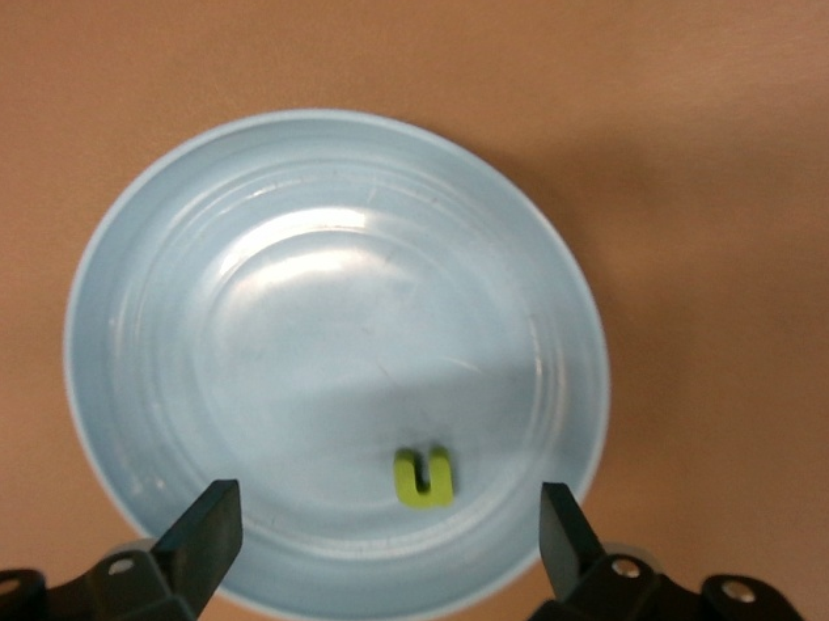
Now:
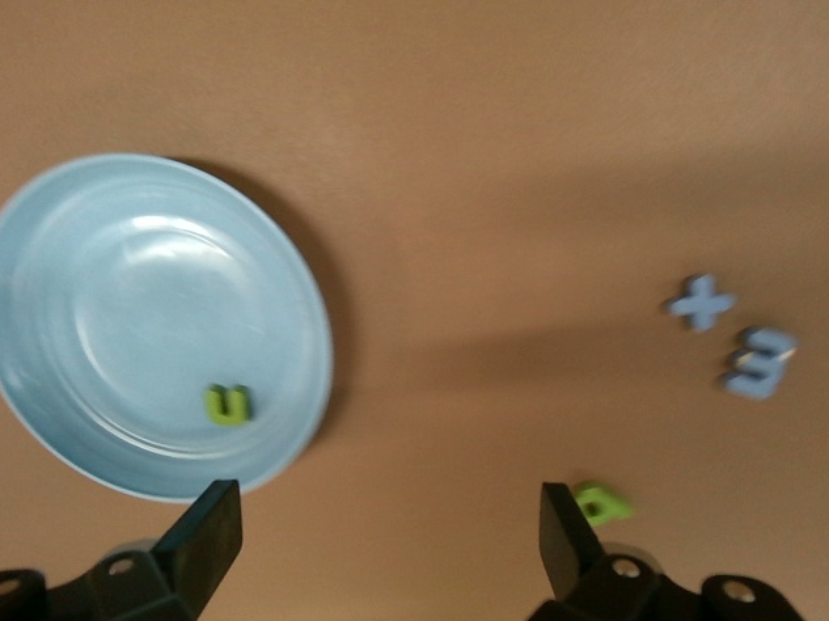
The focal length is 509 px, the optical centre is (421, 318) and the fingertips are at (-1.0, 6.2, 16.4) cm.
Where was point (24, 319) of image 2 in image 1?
[131, 384]
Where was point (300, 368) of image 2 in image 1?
[536, 415]
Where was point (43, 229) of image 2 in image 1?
[154, 249]
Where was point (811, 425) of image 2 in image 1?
out of view
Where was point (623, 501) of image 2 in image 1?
out of view
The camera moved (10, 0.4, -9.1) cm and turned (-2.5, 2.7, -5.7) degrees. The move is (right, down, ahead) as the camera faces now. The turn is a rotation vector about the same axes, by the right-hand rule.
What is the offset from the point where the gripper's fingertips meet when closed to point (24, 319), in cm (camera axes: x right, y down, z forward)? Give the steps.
Same point in image 1: (131, 384)
Lens distortion: small
Without the rotation = (131, 384) rotated by (2.5, -2.7, 5.7) degrees = (95, 332)
Shift in x = 95 - 24 = 71 px
Pixels from centre = 95 - 421 = -326 px
Depth = (focal length * move right - pixels from centre * move ahead) / shift = (509 * 10 - (-326) * (-9.1)) / 71 = (5090 - 2966.6) / 71 = 2123.4 / 71 = 29.9 cm
Right of the camera ~ -23.6 cm
Down from the camera ~ 0.0 cm
From the fingertips = (right, down, depth) - fingertips = (-23.6, 0.0, 29.9) - (-1.0, 6.2, 16.4) = (-22.6, -6.2, 13.5) cm
Between the fingers? no
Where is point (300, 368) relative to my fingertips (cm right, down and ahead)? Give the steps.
Same point in image 1: (536, 415)
Lens distortion: small
Without the rotation = (536, 415) rotated by (2.5, -2.7, 5.7) degrees = (501, 401)
Shift in x = 501 - 300 = 201 px
Pixels from centre = 501 - 421 = 80 px
Depth = (focal length * move right - pixels from centre * move ahead) / shift = (509 * 10 - 80 * (-9.1)) / 201 = (5090 - (-728)) / 201 = 5818 / 201 = 28.9 cm
Right of the camera = (x - centre x) * depth / focal length = (300 - 421) * 28.9 / 509 = -6.9 cm
Down from the camera = (y - centre y) * depth / focal length = (368 - 318) * 28.9 / 509 = 2.8 cm
From the fingertips = (right, down, depth) - fingertips = (-6.9, 2.8, 28.9) - (-1.0, 6.2, 16.4) = (-5.9, -3.4, 12.5) cm
Between the fingers? no
